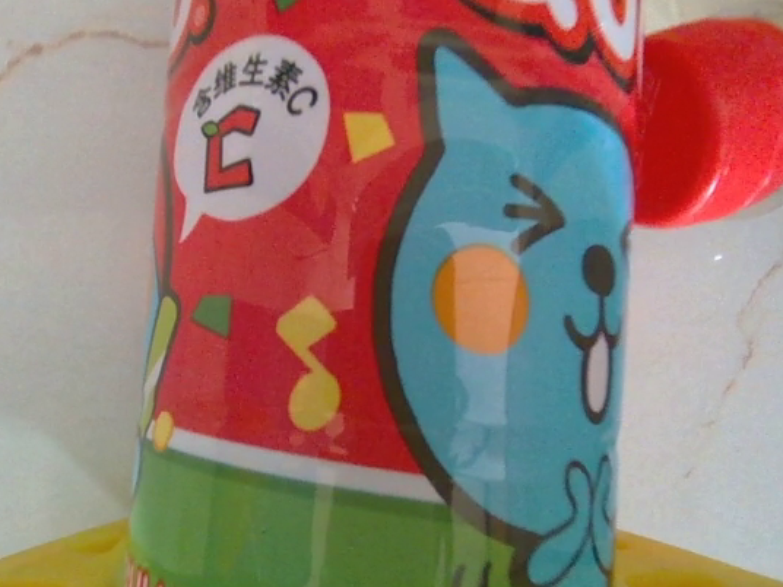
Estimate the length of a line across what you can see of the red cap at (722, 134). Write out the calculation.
Actual size ≈ 2.8 cm
Endpoints: (722, 19), (722, 216)
Size in pixels = 216 - 19 = 197 px
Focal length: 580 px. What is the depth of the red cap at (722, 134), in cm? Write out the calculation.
Distance from the camera = focal length × actual size / size in pixels = 580 × 2.8 / 197 = 8.2 cm
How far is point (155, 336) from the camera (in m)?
0.065
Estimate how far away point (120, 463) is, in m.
0.100
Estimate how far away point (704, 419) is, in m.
0.124
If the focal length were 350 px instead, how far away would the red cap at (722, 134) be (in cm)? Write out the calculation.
Distance from the camera = focal length × actual size / size in pixels = 350 × 2.8 / 197 = 5.0 cm
